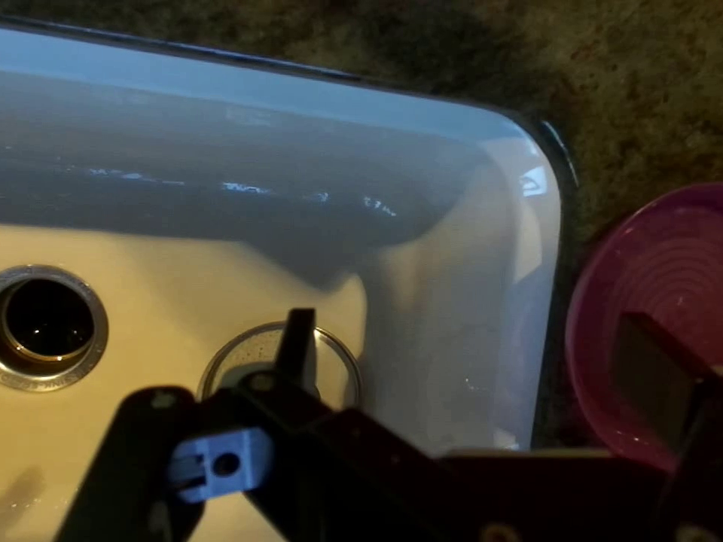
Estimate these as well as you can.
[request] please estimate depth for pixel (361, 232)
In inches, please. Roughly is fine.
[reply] 21 inches from the camera.
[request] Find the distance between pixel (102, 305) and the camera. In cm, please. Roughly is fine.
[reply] Its depth is about 49 centimetres.
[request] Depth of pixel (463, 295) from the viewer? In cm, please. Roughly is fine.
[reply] Approximately 45 centimetres.
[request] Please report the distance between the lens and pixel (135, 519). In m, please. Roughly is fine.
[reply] Somewhere near 0.08 metres.
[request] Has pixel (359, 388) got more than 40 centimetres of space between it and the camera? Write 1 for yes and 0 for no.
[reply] 1
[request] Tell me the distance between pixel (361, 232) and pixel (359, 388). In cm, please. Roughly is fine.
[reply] roughly 16 centimetres
